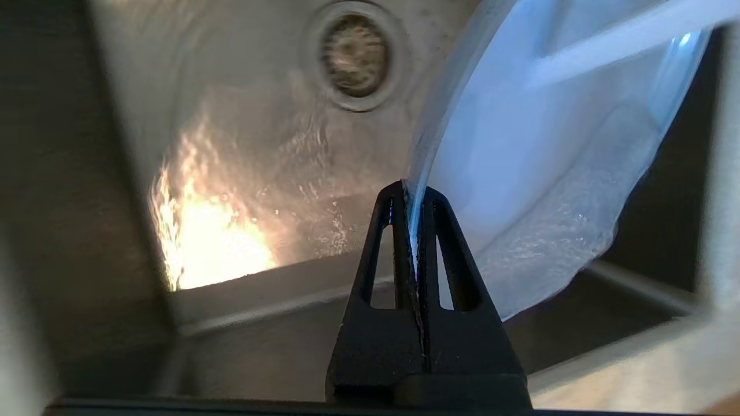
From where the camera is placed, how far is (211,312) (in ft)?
1.336

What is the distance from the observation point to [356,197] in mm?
452

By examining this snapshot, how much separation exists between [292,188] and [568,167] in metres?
0.300

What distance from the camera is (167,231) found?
0.382 metres

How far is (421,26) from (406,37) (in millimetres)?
23

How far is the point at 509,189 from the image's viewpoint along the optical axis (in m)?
0.174

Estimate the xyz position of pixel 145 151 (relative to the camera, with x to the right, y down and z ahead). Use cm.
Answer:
(-21.8, -5.7, 36.1)

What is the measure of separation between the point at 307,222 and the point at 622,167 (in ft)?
1.041

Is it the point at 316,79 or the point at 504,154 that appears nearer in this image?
the point at 504,154

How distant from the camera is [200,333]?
0.397m

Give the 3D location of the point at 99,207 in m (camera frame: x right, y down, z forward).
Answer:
(-0.204, -0.002, 0.281)

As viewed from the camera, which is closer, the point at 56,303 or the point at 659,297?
the point at 56,303

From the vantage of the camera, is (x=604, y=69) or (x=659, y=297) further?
(x=659, y=297)

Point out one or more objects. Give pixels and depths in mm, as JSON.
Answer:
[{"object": "drain strainer", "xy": [354, 55], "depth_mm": 422}]

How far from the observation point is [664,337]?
1.129 ft

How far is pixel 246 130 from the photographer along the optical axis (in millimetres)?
393

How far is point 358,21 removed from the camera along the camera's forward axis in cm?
41.6

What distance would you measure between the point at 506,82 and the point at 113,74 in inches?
13.86
